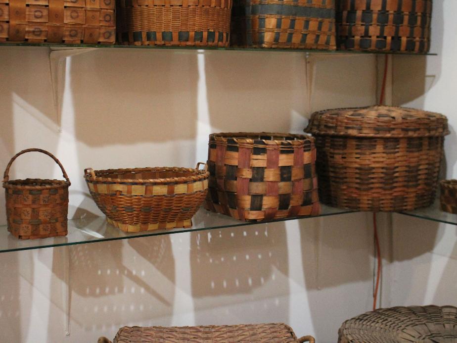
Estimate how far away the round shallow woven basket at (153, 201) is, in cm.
141.5
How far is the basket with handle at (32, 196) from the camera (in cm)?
136.9
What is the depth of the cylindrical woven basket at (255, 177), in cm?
154.6
